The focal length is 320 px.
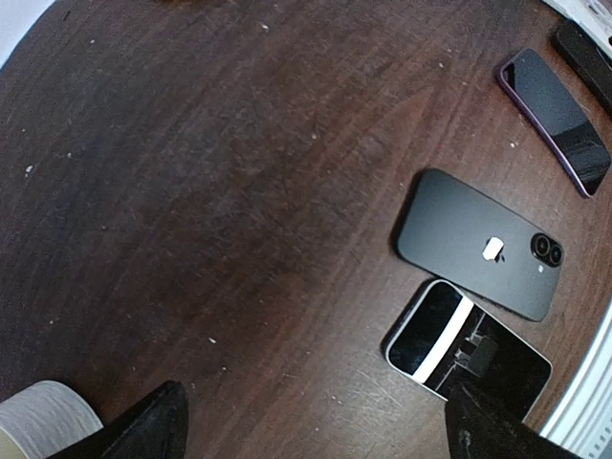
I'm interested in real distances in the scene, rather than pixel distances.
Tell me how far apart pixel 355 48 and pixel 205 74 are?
0.123 meters

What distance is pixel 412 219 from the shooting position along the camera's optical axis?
0.215 m

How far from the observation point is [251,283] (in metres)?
0.213

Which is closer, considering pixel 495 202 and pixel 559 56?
pixel 495 202

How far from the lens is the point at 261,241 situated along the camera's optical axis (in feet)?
0.708

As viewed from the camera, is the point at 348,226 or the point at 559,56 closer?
the point at 348,226

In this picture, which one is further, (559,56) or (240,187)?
(559,56)

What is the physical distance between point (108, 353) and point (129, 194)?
0.125 meters

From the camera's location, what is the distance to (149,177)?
0.711ft

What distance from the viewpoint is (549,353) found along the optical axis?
0.707ft

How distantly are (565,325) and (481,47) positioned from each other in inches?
10.35

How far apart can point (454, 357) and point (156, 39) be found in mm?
359

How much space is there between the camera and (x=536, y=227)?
0.218 meters

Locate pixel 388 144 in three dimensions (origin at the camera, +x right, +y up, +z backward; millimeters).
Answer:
(54, 69, -224)

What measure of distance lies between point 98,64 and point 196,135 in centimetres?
14.2

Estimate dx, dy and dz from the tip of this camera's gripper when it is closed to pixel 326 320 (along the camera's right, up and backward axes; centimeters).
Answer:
(0.7, -0.2, -12.0)

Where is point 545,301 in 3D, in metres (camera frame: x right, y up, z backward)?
(0.188, -0.051, -0.213)

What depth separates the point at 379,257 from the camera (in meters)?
0.217

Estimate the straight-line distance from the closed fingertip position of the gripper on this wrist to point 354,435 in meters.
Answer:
0.149

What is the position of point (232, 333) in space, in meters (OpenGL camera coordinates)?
(-0.056, -0.064, -0.210)

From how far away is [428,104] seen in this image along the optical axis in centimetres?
22.8

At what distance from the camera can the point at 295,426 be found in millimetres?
206

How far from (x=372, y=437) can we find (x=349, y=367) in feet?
0.202

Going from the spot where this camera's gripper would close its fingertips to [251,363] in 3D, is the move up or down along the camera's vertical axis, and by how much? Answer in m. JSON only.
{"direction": "down", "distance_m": 0.033}

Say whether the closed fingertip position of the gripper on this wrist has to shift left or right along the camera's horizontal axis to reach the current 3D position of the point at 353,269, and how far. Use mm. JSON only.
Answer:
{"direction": "right", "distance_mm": 25}
